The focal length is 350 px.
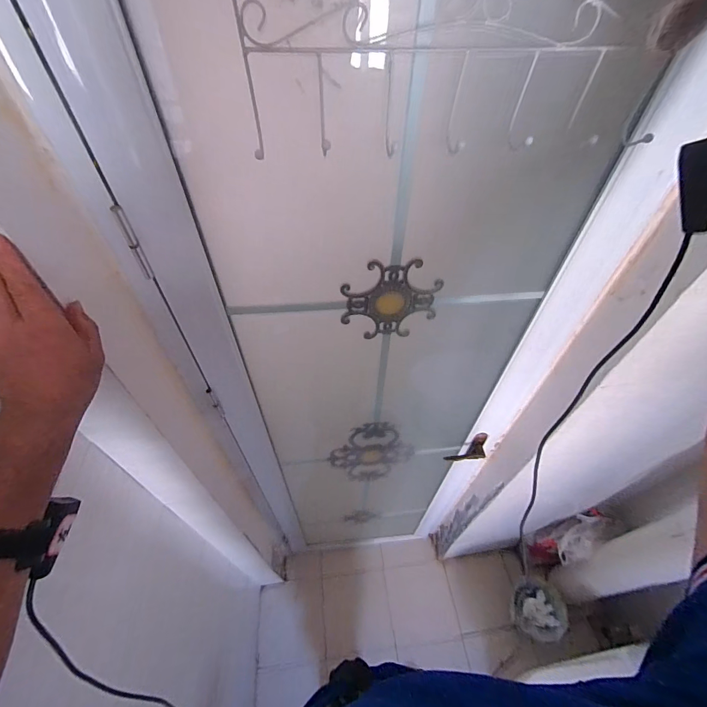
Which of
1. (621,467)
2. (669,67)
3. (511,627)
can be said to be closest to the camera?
(669,67)

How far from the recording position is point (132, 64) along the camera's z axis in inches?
12.61

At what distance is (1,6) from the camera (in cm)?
27.7

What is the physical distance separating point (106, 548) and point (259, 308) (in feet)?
1.620

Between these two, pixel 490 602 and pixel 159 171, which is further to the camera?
pixel 490 602

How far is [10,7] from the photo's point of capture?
0.921 ft

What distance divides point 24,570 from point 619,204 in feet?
2.542

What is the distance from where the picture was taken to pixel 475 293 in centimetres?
61.3

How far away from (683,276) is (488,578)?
1.657 m

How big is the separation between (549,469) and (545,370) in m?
1.047

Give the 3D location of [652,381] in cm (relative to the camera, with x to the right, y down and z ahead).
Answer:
(94.4, 8.9, 109.9)

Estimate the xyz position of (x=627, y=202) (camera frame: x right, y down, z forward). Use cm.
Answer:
(36.9, -20.4, 47.0)

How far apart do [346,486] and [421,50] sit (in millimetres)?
1848

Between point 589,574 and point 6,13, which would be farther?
point 589,574

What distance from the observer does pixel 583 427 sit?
4.643 feet

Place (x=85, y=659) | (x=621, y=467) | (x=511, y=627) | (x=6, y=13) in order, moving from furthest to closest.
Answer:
1. (x=511, y=627)
2. (x=621, y=467)
3. (x=85, y=659)
4. (x=6, y=13)

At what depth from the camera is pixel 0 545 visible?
29.0 centimetres

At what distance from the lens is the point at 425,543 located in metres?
1.786

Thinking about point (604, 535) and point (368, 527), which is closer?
point (604, 535)

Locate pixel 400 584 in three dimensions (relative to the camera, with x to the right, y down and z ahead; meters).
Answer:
(0.231, 1.143, 1.723)

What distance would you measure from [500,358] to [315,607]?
5.257 feet

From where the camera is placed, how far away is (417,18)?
1.040 ft

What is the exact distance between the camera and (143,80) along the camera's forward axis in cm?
33.2
